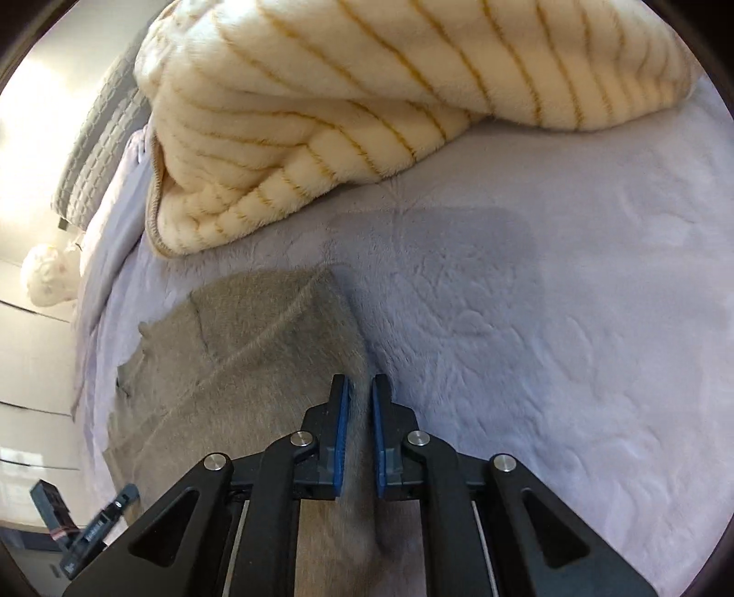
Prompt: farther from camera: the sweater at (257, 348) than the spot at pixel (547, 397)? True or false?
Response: True

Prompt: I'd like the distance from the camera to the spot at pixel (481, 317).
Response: I'd estimate 3.9 inches.

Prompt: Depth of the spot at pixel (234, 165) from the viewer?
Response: I'd say 4.8 inches.

